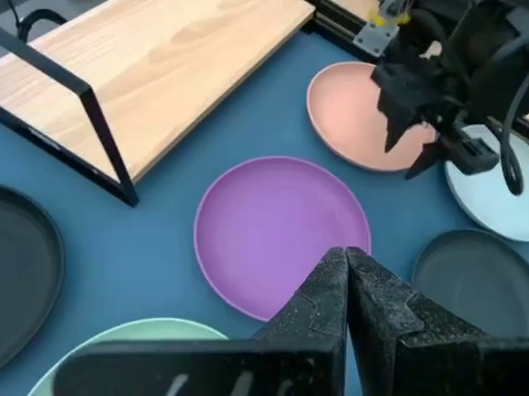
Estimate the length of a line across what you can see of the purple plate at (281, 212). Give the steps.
True size ≈ 19.2 cm
Edges: (204, 274), (342, 183)
Size in the image = √((342 − 204)² + (274 − 183)²) = 165 px
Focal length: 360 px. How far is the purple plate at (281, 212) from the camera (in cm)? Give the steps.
Depth = focal length × true size / size in the image = 360 × 19.2 / 165 = 41.9 cm
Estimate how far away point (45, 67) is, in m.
0.231
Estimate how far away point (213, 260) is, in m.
0.368
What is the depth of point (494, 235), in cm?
46.4
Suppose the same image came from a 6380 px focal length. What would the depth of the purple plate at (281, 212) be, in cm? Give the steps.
Depth = focal length × true size / size in the image = 6380 × 19.2 / 165 = 742.4 cm
